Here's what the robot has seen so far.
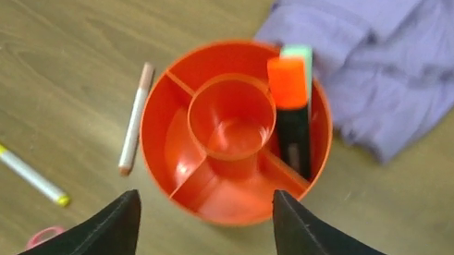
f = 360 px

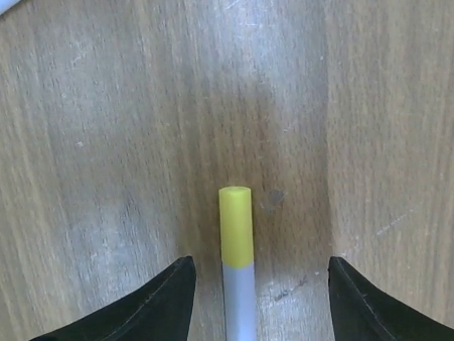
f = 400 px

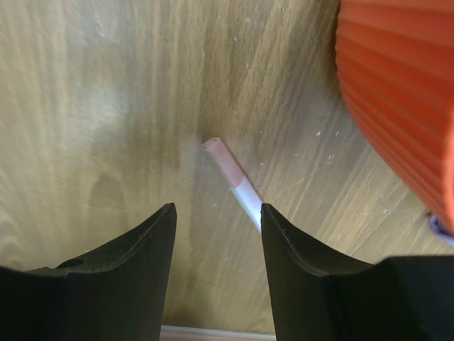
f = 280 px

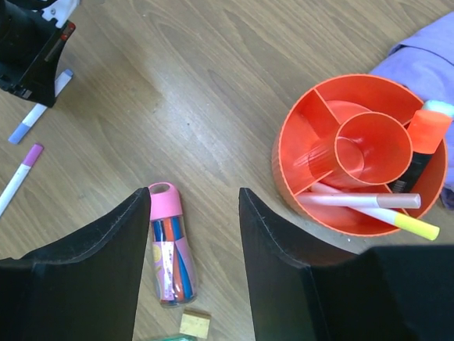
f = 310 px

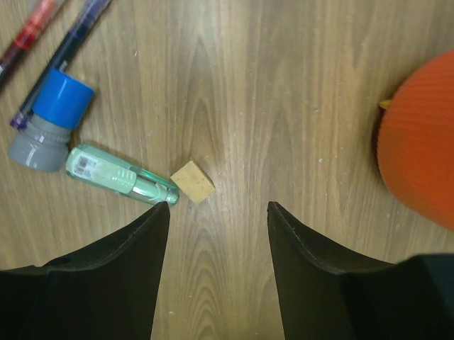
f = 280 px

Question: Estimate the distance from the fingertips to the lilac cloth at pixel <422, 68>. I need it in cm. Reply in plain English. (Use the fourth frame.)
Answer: Distance from the fingertips to the lilac cloth at pixel <422, 68>: 31.5 cm.

